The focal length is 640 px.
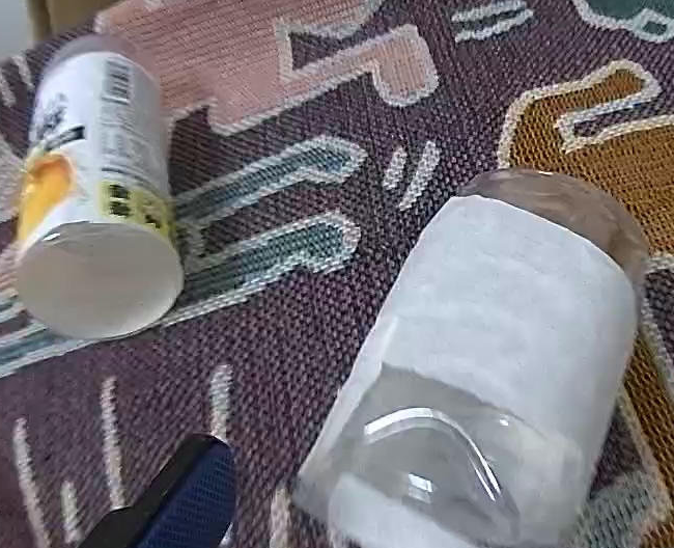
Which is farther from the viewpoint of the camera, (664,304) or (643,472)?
(664,304)

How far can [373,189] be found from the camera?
24.5cm

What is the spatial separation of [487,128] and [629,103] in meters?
0.061

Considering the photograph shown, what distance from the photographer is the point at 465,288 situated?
5.53 inches

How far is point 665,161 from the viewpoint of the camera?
0.706 feet

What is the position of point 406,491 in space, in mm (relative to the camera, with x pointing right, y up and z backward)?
(12, -42, -119)

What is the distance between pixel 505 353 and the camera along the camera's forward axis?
0.424 feet

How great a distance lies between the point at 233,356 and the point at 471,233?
107 mm

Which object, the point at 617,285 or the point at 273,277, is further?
the point at 273,277

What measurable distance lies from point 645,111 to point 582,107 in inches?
1.04

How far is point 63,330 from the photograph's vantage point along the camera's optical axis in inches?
9.04

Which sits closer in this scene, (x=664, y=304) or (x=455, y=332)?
(x=455, y=332)

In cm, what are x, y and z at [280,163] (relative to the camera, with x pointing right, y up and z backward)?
(-2.5, 4.6, -26.7)

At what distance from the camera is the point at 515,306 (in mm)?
134

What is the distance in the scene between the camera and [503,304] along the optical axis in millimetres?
135

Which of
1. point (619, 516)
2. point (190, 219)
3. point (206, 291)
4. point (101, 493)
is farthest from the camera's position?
point (190, 219)

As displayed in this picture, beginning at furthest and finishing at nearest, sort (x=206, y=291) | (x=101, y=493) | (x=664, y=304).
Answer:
(x=206, y=291) → (x=101, y=493) → (x=664, y=304)

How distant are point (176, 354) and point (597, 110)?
0.622ft

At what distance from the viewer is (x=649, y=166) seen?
0.709 ft

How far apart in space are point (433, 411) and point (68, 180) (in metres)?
0.149

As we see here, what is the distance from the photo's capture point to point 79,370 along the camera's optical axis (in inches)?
9.41

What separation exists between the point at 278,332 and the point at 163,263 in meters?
0.047

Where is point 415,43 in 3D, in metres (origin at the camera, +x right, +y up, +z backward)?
(0.034, 0.110, -0.290)
